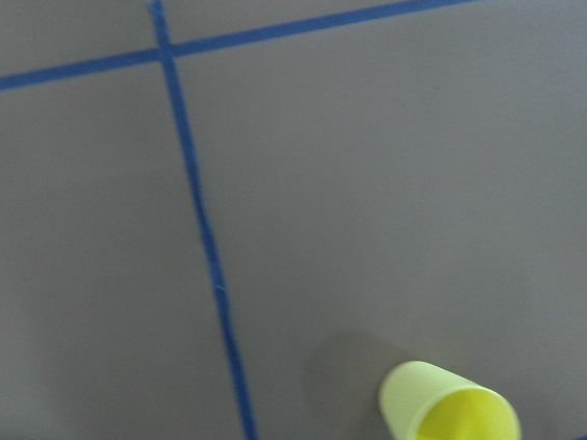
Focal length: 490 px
For this image, determine the depth of the spot at x=461, y=101.
a) 141.1cm b) 39.3cm c) 20.7cm d) 74.5cm
=> b) 39.3cm
Compute the depth of the spot at x=381, y=149 in camera coordinates.
a) 38.3cm b) 69.8cm
=> a) 38.3cm
Guess how far the spot at x=203, y=250 is from the lens.
a) 74.4cm b) 36.3cm
=> b) 36.3cm
